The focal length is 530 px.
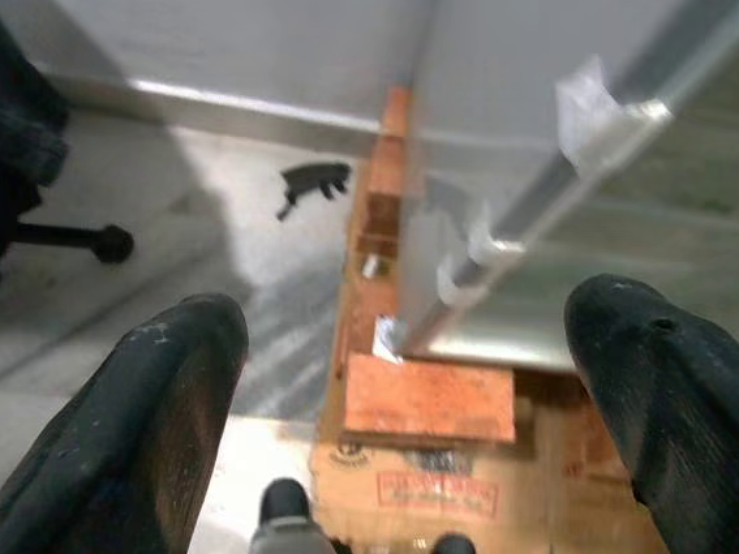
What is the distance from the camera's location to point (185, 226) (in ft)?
2.80

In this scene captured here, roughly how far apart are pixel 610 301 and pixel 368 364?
544mm

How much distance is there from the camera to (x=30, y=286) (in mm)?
807

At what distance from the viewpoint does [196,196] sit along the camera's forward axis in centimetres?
87.3

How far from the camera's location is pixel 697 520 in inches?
2.57

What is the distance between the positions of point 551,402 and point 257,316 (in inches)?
18.68

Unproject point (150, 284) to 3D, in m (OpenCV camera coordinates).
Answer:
(-0.337, 0.013, 0.821)

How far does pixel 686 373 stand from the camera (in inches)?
2.63

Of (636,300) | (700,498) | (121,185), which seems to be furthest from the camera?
(121,185)

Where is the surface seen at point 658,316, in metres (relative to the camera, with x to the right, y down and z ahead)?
(0.043, 0.006, 0.077)

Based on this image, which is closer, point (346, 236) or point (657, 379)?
point (657, 379)

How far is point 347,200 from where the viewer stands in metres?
0.91

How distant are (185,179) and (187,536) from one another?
0.87 m

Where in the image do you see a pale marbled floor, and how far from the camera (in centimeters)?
(256, 297), 82.8 centimeters

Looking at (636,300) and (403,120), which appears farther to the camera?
(403,120)

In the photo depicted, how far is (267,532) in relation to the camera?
0.41 metres

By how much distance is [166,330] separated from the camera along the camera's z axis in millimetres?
75

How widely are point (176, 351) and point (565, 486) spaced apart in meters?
0.83
